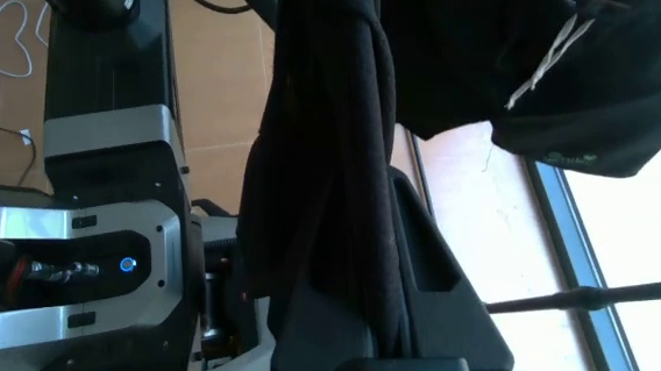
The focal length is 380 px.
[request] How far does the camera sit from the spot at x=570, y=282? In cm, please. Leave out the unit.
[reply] 122.5
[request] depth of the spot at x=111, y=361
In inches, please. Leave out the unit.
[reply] 15.1
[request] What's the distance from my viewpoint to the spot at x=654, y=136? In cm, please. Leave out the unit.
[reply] 62.4
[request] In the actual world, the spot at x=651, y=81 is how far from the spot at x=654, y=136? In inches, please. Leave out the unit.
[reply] 7.1
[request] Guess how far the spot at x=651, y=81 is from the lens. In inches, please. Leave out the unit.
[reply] 19.7
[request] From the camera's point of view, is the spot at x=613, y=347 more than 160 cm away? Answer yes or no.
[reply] No
